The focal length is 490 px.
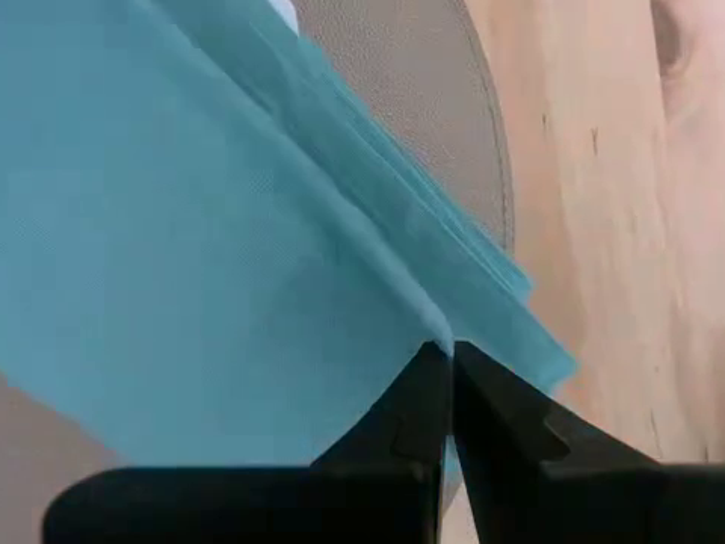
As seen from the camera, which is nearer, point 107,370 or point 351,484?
point 351,484

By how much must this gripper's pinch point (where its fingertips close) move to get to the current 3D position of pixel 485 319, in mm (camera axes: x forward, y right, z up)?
(54, 23, 3)

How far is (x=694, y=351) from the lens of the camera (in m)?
0.174

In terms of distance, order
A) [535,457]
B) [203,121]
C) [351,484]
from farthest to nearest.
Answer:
[203,121]
[535,457]
[351,484]

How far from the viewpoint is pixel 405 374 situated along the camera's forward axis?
8.5 cm

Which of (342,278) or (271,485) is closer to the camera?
(271,485)

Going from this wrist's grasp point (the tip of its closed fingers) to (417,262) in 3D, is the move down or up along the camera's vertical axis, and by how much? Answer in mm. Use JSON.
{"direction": "up", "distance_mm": 22}

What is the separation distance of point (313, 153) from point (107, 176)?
0.205 feet

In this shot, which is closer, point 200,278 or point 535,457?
point 535,457

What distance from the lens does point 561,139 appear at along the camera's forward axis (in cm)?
16.8

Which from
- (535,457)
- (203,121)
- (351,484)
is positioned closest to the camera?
(351,484)

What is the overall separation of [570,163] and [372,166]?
7.1 centimetres

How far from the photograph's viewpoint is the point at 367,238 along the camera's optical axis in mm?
158

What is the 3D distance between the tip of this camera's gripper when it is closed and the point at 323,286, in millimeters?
60

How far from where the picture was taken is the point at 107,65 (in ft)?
0.500

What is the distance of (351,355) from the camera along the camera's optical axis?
0.520ft

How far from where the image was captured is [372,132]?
0.160 metres

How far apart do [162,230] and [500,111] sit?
4.65 inches

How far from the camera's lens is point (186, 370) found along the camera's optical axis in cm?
15.7

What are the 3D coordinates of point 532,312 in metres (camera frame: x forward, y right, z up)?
(0.168, 0.060, -0.014)

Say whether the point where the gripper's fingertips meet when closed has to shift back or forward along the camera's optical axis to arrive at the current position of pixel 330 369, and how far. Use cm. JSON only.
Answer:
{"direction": "forward", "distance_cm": 5.0}

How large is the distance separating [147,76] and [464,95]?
0.101 meters

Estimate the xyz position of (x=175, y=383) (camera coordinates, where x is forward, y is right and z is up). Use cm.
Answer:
(15.7, -5.8, -3.5)

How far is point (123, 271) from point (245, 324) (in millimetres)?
40

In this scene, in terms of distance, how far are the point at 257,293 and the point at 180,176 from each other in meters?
0.043

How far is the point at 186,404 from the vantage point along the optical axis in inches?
6.18

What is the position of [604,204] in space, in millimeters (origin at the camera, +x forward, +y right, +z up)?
(170, 87, 24)
